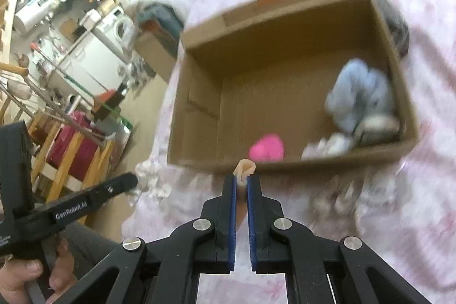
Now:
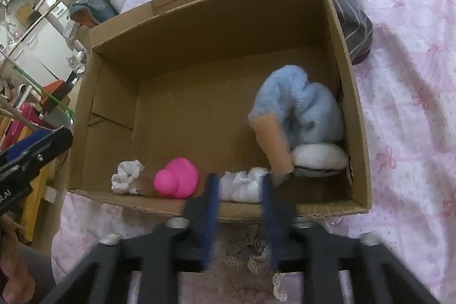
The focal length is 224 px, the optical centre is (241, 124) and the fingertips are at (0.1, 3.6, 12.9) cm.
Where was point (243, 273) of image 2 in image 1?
[331, 214]
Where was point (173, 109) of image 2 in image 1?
[256, 99]
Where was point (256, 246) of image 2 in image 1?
[340, 191]
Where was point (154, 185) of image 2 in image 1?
[249, 155]
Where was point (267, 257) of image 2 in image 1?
[349, 197]
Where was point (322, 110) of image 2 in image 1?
[381, 91]
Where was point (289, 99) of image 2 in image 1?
[358, 85]
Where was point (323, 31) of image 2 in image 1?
[374, 35]
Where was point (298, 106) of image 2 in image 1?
[365, 90]
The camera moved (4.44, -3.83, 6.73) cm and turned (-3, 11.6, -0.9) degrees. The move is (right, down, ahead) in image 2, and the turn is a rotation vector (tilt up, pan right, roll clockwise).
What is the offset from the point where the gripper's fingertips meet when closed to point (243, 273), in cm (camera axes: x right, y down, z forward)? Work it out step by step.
Same point in image 1: (331, 214)
Lens distortion: too large to triangulate
Depth ≈ 15.2 cm
Right of the camera ≈ 0.2 cm
Down from the camera ≈ 12.0 cm
Offset = (right, down, depth) − fingertips = (0.2, 12.0, 15.2) − (0.1, 3.6, 12.9) = (0.1, 8.4, 2.3) cm
Between the fingers? no
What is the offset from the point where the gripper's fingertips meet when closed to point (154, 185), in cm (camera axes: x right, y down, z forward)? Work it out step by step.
Same point in image 1: (249, 155)
Lens distortion: too large to triangulate
Depth ≈ 22.1 cm
Right of the camera ≈ -9.2 cm
Down from the camera ≈ 6.5 cm
Offset = (right, down, depth) − fingertips = (-9.2, 6.5, 22.1) − (0.1, 3.6, 12.9) = (-9.3, 2.9, 9.2) cm
Between the fingers? no
